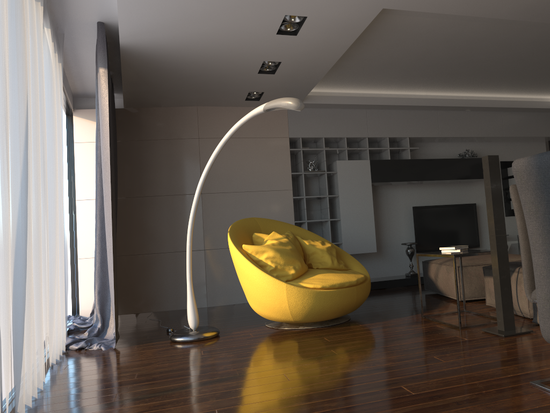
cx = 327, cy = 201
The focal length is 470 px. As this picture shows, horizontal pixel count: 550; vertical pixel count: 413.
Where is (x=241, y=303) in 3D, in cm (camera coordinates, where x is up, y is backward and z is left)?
(-127, -589, 107)

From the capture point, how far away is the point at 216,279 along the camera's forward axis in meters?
5.82

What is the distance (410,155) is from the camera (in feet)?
23.7

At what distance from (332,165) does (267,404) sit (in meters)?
4.64

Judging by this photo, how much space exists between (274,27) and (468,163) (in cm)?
417

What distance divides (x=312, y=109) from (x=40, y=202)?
13.6 ft

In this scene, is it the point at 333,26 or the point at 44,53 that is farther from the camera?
the point at 333,26

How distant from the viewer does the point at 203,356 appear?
3.26m

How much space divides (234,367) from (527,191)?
7.24 ft

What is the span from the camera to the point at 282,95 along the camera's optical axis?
5.76 meters

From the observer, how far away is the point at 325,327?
13.2ft

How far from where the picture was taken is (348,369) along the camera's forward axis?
2.72 metres

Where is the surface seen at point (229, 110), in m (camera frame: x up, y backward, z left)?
(1.17, -6.06, 1.25)

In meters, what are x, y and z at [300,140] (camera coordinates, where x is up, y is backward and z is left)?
(0.82, -6.31, 0.35)

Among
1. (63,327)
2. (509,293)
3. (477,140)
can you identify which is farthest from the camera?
(477,140)

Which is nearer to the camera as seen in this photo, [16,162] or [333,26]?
[16,162]

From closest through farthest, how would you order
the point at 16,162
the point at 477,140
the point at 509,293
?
the point at 16,162 → the point at 509,293 → the point at 477,140

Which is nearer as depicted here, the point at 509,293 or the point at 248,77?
the point at 509,293

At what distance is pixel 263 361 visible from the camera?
3.02 meters

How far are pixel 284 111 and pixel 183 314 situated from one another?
112 inches

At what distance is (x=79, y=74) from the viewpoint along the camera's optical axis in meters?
5.11

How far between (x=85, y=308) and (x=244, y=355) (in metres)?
3.28

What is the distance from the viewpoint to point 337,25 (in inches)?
154
